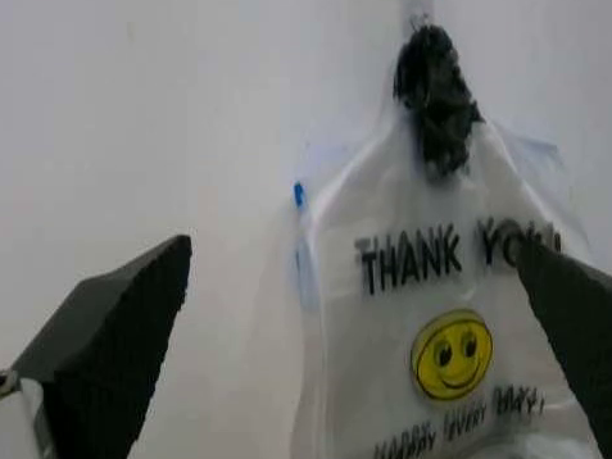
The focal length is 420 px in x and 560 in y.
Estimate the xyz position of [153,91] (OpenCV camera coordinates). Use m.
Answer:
(-0.138, -0.094, 0.384)

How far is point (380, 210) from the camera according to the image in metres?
0.38

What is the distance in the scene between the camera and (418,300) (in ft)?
1.33

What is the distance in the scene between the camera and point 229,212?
406 millimetres

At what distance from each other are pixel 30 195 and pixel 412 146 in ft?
1.14

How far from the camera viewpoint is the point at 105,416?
0.283ft

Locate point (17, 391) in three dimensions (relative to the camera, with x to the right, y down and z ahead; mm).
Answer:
(-51, 22, 74)

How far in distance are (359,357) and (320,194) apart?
11.3 centimetres

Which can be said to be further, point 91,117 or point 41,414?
point 91,117

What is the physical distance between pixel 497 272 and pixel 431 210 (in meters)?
0.10

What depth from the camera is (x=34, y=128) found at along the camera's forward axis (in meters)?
0.36

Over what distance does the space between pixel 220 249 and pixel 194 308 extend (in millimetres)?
49

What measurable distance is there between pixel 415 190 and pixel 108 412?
1.174 ft

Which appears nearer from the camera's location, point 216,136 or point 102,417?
point 102,417

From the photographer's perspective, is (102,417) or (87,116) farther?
(87,116)

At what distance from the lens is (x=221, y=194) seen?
40.3cm

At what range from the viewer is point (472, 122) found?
1.392ft

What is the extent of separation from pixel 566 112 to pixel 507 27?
0.363ft

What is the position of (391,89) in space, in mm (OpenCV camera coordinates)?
(90, -110, 439)

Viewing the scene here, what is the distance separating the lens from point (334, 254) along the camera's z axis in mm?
351

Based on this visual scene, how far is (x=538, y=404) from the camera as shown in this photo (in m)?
0.45
